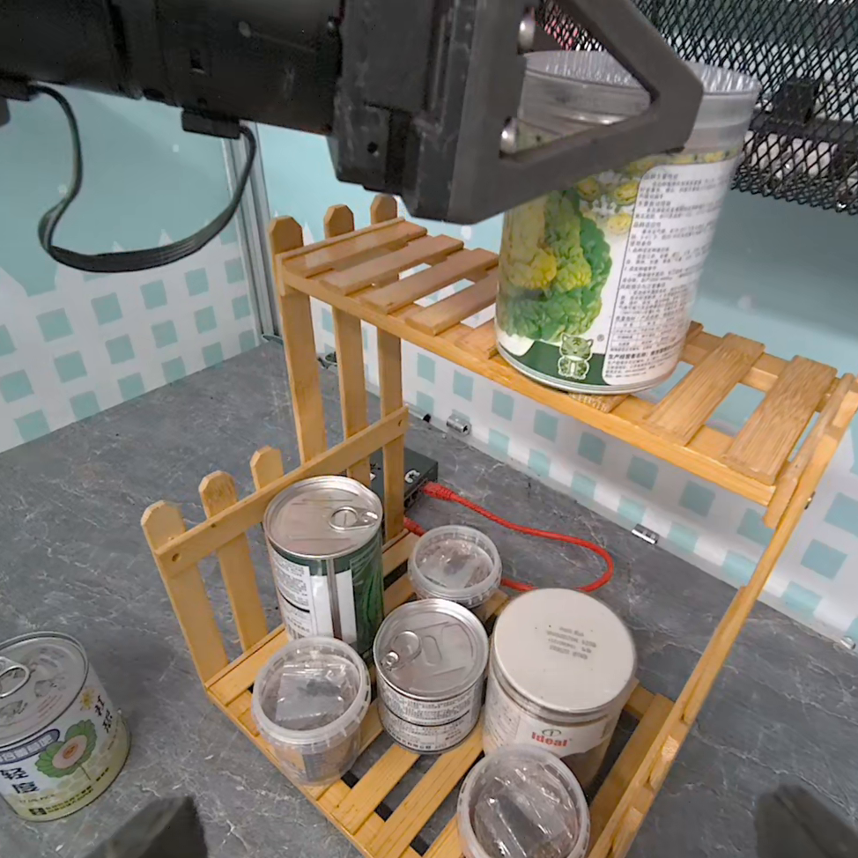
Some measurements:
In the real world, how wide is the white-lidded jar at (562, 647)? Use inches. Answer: About 3.1 in
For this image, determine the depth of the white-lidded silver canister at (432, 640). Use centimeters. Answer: About 40.1 cm
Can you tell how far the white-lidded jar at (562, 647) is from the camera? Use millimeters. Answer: About 351 mm
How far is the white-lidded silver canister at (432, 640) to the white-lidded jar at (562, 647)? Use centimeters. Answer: About 9.5 cm
